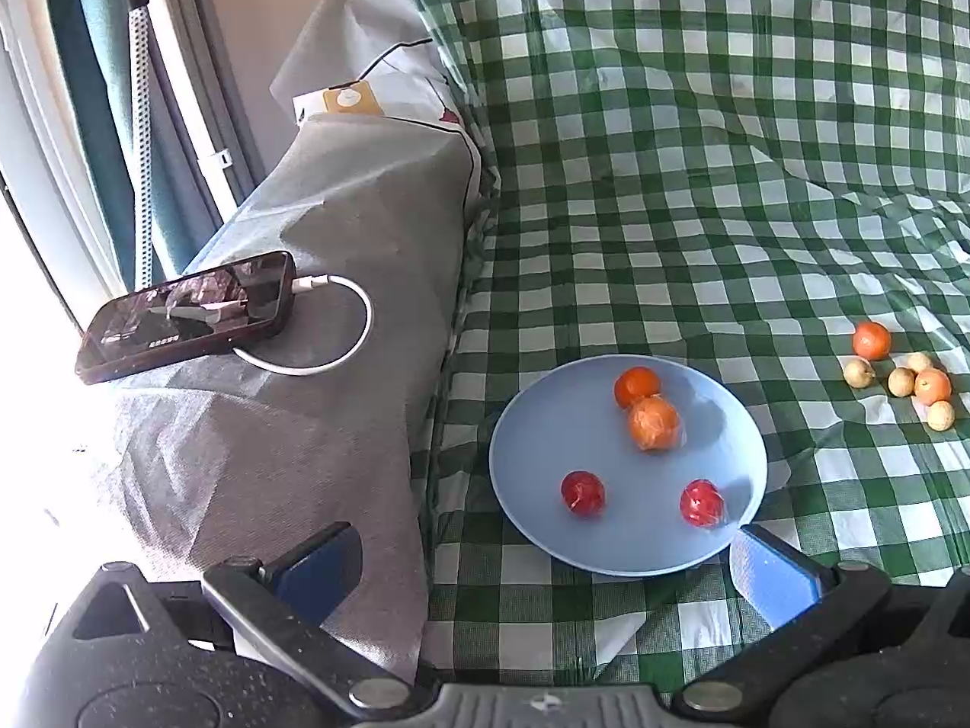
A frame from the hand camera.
The horizontal direction the phone at 238,303 must move in the image to reach the light blue plate at 564,424 is right.
In image terms, the vertical direction the light blue plate at 564,424 must move to reach the phone at 238,303 is up.
